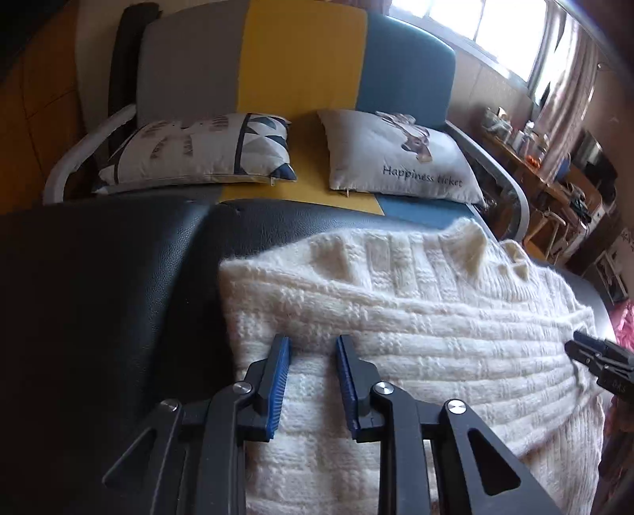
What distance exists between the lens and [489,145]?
89.0 centimetres

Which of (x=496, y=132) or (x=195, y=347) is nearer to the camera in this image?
(x=195, y=347)

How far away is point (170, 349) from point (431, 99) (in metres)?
0.99

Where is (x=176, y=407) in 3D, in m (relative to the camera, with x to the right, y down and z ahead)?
(-0.046, 0.044, 0.064)

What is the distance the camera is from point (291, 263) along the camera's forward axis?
0.488ft

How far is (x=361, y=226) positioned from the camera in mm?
216

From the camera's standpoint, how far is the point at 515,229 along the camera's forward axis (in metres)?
0.49

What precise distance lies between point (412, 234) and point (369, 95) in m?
0.71

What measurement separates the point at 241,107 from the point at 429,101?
0.65m

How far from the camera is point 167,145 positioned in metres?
0.44

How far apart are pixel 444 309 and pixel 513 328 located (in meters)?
0.08

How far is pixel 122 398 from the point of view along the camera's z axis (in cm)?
10.3

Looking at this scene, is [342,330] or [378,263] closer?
[342,330]

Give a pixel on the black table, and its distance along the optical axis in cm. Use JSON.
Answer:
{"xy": [118, 297], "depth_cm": 14.1}

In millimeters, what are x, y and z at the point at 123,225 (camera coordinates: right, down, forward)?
(-186, -50, 184)

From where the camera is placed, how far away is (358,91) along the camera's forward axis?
2.001 ft

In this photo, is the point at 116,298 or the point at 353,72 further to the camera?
the point at 353,72

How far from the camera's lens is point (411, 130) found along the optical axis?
595mm
